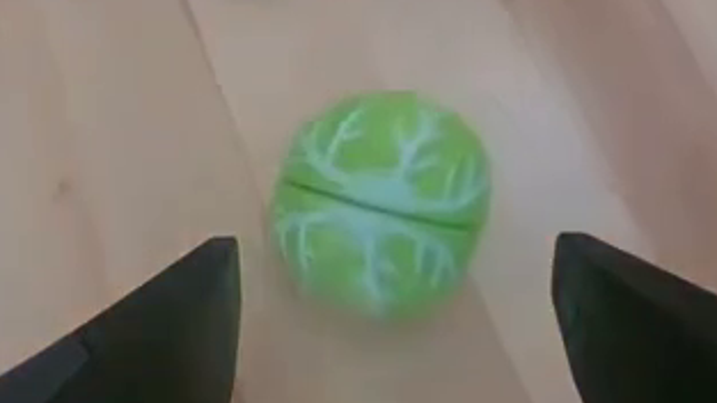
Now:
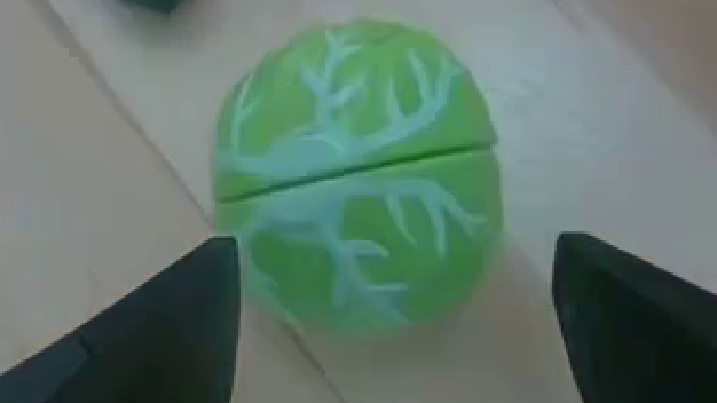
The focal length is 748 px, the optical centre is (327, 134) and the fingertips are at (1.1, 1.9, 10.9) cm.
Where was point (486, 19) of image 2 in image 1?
[474, 48]
